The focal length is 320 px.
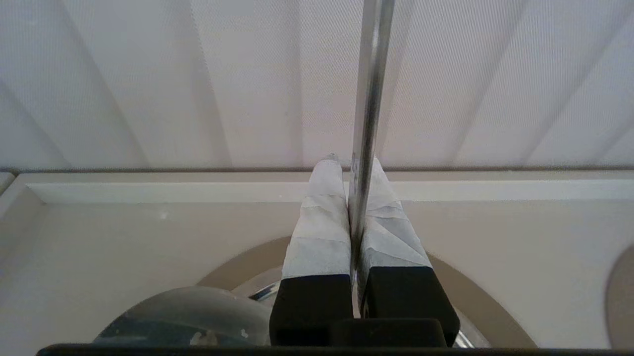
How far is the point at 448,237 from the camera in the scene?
31.9cm

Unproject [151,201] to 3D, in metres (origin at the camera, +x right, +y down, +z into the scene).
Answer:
(-0.178, 0.020, 0.345)

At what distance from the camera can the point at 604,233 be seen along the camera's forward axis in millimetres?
311

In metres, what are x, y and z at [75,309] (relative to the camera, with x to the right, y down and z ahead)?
(-0.202, 0.106, 0.266)

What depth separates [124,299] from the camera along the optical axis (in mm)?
272

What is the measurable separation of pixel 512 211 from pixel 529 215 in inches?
0.65

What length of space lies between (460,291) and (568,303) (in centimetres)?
8.6

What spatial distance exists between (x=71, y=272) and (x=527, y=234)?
43.3 centimetres

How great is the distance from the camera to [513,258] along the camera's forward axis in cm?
29.9

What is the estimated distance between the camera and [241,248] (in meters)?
0.310

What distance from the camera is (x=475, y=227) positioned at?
323 millimetres

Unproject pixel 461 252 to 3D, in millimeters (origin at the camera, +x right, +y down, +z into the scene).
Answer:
(138, 67, 307)

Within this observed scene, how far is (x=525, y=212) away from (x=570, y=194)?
0.054m

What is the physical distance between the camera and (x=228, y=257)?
0.303 metres

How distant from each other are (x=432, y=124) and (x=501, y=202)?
0.121 m

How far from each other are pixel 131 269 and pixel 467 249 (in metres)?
0.316

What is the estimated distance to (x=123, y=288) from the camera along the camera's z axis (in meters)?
0.279

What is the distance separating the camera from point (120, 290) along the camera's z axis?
278 millimetres
